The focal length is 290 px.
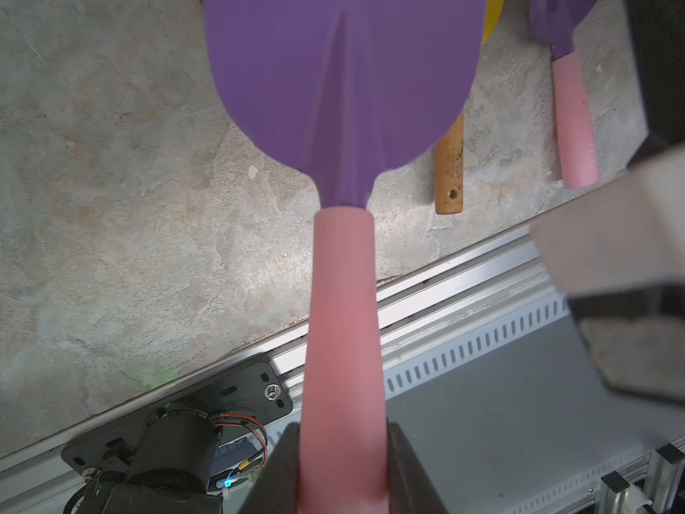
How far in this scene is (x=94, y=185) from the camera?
0.199 metres

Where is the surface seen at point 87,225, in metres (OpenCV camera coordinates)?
(-0.179, -0.021, 0.205)

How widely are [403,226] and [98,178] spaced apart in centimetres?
22.9

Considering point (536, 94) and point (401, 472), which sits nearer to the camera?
point (401, 472)

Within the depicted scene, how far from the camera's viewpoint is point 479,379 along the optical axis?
34.3cm

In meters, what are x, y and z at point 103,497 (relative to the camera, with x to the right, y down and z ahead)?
(-0.191, 0.181, 0.224)

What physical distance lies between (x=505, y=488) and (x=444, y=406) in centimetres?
23.7

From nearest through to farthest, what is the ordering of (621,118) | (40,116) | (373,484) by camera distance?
(373,484), (40,116), (621,118)

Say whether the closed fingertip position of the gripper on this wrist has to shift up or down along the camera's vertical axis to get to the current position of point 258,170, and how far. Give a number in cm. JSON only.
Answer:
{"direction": "up", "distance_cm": 11.5}

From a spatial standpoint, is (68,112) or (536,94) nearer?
(68,112)

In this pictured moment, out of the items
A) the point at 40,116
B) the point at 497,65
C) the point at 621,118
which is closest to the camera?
the point at 40,116

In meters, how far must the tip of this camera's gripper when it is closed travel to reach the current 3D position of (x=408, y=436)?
0.309

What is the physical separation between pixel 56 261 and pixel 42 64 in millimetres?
117

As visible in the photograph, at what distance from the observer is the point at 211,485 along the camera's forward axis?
284 millimetres

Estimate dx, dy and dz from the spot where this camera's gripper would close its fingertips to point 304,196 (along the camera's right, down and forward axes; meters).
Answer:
(-0.032, -0.099, 0.138)

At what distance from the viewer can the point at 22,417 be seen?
238 millimetres

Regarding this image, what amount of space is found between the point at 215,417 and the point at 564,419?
47.7 cm

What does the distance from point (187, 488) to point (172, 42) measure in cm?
32.4

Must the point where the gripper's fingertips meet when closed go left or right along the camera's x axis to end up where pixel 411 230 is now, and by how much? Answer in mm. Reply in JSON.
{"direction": "right", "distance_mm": 62}

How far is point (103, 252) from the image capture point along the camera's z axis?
213 millimetres

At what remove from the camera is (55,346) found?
0.227m

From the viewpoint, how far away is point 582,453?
45.2 cm

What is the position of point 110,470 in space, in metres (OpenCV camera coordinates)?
(-0.201, 0.173, 0.243)

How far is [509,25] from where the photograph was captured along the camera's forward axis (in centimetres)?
22.4

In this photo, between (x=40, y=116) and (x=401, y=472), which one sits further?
(x=40, y=116)

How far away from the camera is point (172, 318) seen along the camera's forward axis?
0.240 meters

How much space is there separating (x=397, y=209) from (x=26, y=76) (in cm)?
25.2
